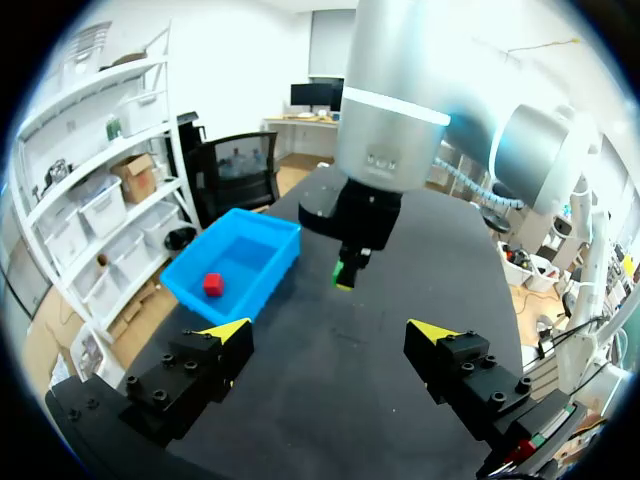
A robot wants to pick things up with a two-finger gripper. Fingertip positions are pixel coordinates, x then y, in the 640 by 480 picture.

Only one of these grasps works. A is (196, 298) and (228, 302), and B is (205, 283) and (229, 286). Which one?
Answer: B

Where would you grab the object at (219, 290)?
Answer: [[199, 286], [233, 285]]

